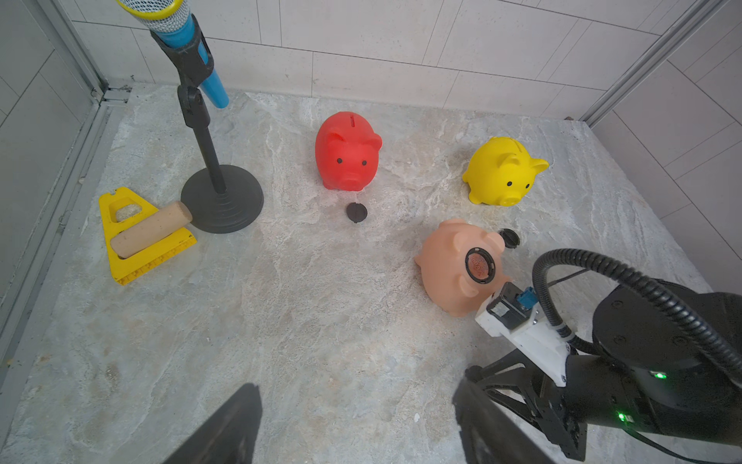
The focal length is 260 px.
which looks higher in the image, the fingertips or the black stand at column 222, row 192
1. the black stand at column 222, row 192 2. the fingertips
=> 1.
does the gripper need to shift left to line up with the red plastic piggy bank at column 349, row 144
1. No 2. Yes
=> 2.
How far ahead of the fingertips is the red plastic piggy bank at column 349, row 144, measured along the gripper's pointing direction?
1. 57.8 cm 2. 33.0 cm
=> 2.
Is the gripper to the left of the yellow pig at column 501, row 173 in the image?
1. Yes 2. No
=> 1.
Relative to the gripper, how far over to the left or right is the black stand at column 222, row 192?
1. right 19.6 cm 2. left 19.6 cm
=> 2.
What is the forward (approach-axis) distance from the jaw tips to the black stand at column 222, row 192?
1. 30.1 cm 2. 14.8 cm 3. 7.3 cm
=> 1.
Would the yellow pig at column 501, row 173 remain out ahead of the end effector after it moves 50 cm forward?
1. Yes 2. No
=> 2.
